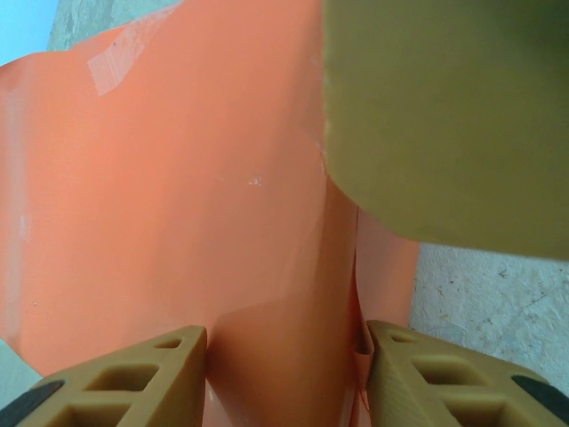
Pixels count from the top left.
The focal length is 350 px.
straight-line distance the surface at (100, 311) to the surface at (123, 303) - 0.6 in.
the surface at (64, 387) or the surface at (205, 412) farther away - The surface at (205, 412).
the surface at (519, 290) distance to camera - 4.4 in.
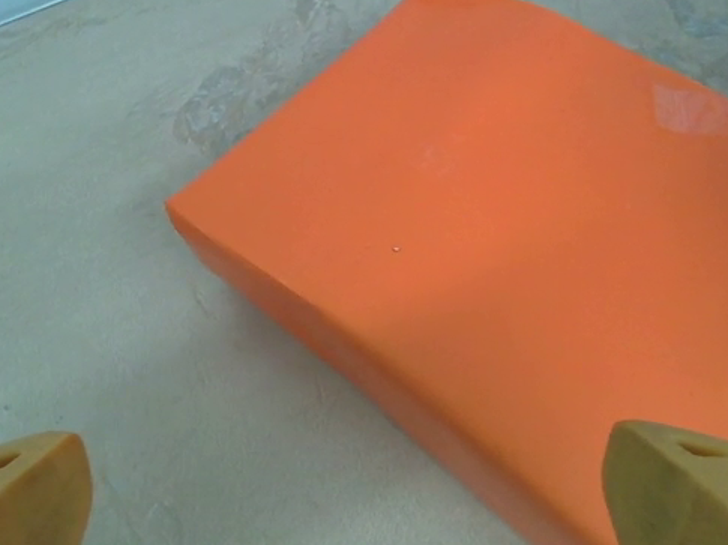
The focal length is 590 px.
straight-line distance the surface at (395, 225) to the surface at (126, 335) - 5.3 in.
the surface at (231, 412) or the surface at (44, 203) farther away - The surface at (44, 203).
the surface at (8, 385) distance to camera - 9.4 in.
